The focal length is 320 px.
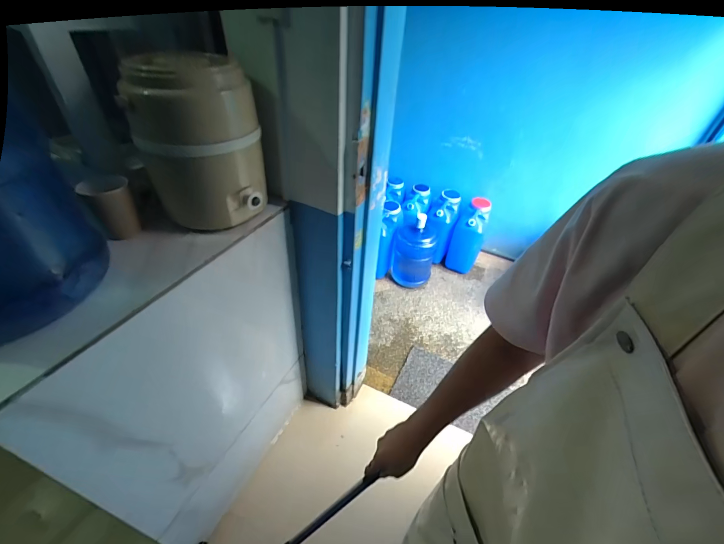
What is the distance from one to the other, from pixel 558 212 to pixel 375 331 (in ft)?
5.464

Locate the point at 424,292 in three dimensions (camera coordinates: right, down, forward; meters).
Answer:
(0.403, 0.132, 2.112)

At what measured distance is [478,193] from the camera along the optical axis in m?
2.416

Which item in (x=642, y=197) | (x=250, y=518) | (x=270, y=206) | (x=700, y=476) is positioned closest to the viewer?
(x=700, y=476)

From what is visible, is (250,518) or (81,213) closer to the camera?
(81,213)

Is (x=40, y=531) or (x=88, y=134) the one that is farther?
(x=40, y=531)

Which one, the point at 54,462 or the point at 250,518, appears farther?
the point at 250,518

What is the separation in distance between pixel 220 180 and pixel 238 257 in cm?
16.9

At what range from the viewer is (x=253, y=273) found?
774mm

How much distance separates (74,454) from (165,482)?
0.984ft

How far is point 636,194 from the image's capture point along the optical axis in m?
0.187

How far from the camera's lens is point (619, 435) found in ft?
0.592

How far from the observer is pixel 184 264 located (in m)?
0.616

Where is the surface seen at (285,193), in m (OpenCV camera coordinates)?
(-0.220, -0.225, 0.935)

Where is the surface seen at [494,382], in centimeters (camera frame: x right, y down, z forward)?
(17.6, 14.7, 43.1)

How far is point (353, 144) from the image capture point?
0.638m

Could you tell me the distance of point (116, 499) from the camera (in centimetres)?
59.1

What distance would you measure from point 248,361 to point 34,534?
1304 mm

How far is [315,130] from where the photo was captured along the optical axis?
2.073ft

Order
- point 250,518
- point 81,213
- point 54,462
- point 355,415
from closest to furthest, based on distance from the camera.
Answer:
1. point 54,462
2. point 81,213
3. point 250,518
4. point 355,415

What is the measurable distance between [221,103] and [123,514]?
0.781 metres

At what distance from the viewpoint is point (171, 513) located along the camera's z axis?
2.518 feet

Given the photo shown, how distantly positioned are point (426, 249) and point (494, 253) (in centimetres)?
74.9
